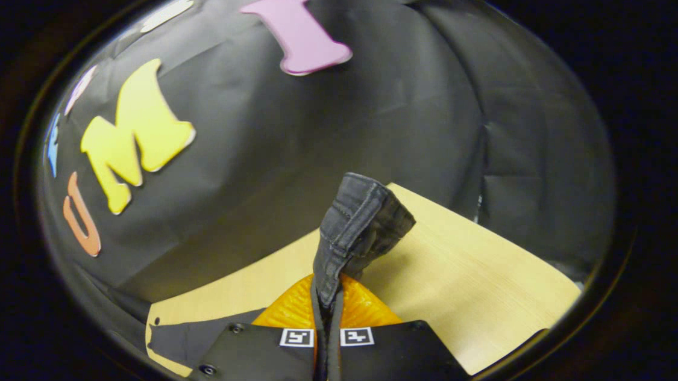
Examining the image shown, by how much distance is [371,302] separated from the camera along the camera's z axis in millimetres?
94

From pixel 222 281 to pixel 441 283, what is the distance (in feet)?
1.799

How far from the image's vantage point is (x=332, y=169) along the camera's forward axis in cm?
47.1

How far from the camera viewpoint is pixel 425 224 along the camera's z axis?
0.335m

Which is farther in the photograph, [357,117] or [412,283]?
[357,117]

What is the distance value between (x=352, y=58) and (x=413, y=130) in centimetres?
27.8

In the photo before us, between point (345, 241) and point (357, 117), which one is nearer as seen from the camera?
point (345, 241)

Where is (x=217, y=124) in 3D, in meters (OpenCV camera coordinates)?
(-0.247, -0.160, 0.321)

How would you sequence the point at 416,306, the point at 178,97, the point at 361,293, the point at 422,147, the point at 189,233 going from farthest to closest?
1. the point at 422,147
2. the point at 189,233
3. the point at 178,97
4. the point at 416,306
5. the point at 361,293

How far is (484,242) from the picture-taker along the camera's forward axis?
0.230m

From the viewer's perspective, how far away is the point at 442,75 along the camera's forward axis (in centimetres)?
42.6

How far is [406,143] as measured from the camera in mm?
514

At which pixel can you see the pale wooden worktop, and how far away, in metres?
[468,275], 0.197 metres

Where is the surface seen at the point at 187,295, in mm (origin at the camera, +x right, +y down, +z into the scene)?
(-493, 393, 396)

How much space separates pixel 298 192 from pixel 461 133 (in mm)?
529

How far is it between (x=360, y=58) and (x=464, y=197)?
0.596 metres

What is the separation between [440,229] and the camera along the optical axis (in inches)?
12.12

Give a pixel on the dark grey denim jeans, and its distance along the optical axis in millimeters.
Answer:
[360, 227], 105 millimeters

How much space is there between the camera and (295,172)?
1.428ft
